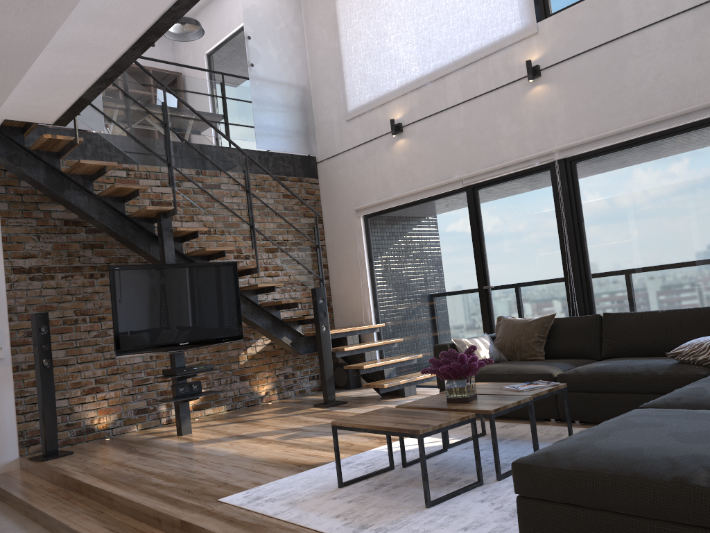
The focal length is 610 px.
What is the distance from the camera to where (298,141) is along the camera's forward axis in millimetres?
7674

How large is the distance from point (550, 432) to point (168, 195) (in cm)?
451

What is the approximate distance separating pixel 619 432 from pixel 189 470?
2.85 m

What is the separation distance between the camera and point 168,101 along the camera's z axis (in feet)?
22.1

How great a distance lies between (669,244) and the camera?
4850 millimetres

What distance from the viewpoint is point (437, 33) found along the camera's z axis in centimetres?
634

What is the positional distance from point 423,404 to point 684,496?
71.8 inches

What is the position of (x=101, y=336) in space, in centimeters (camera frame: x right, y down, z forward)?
(-242, 57, 586)

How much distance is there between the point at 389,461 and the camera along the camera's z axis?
350 cm

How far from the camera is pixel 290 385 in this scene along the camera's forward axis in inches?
285

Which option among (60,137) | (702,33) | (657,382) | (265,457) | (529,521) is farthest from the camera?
(60,137)

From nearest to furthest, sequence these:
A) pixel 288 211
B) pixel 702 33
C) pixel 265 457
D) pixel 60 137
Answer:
pixel 265 457 → pixel 702 33 → pixel 60 137 → pixel 288 211

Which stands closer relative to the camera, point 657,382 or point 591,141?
point 657,382

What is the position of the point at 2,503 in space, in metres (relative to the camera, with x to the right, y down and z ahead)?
(-2.62, 1.69, 4.57)

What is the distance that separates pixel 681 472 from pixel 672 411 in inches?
33.8

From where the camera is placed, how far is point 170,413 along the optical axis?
6.23m

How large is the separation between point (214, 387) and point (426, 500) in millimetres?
4230

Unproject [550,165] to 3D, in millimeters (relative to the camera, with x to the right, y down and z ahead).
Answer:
(1764, -994, 5536)

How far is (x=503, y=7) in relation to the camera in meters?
5.76

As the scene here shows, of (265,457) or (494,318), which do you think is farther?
(494,318)

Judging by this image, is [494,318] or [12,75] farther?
[494,318]

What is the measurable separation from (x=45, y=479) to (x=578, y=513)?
13.9 ft

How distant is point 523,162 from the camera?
5.67 meters
